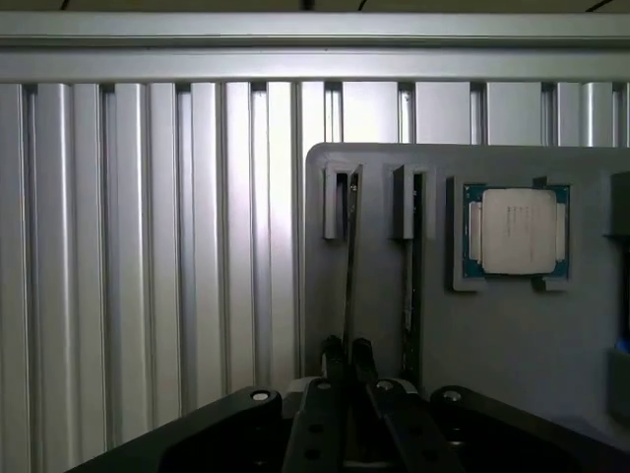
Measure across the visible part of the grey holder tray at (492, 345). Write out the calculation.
Real size ≈ 16.8 cm
Opposite edges: (306, 291), (619, 298)
Size in the image = √((619 - 306)² + (298 - 291)²) = 313 px
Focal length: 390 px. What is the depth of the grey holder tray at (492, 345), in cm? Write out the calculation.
Depth = focal length × real size / size in the image = 390 × 16.8 / 313 = 20.9 cm
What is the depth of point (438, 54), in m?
0.21
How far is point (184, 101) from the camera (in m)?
0.21
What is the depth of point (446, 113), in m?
0.21
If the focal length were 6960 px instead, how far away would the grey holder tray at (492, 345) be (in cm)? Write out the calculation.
Depth = focal length × real size / size in the image = 6960 × 16.8 / 313 = 373.6 cm
